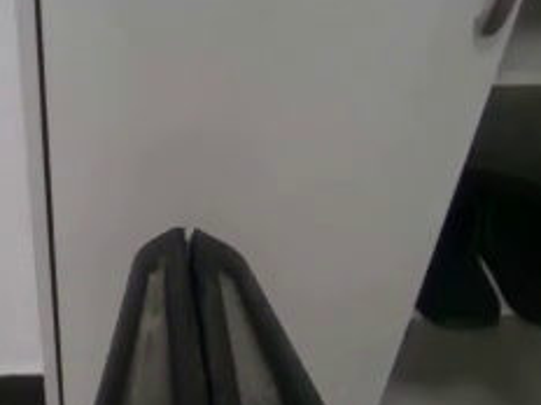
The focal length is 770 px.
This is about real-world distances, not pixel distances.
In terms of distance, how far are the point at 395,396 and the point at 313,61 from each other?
1.559ft

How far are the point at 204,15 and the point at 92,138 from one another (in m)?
0.074

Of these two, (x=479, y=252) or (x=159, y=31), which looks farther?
(x=479, y=252)

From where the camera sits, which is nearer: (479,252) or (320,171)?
(320,171)

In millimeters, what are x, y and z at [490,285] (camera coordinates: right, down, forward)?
(161, 64, 607)

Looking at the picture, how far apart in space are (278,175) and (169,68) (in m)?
0.085

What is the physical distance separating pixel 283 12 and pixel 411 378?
20.46 inches

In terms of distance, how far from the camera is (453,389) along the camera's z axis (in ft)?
2.538

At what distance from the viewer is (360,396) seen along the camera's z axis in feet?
1.715

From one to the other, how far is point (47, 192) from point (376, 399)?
0.927 feet

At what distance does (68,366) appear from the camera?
42.8cm

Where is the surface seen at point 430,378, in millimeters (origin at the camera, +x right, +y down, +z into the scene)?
(154, 175, 782)

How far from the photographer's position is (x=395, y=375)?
0.775 m

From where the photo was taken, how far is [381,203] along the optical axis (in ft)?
1.396

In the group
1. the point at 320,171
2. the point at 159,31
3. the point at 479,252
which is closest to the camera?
the point at 159,31

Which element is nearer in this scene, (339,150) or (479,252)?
(339,150)

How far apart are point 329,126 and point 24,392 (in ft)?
1.782

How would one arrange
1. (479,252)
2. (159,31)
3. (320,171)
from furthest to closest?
1. (479,252)
2. (320,171)
3. (159,31)

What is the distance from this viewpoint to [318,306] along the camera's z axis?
0.459m

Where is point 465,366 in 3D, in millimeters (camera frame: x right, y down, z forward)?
(191, 167, 800)

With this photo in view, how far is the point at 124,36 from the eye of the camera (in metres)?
0.328

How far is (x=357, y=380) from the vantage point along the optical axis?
512 millimetres

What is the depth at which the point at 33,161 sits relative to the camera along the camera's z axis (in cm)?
34.5
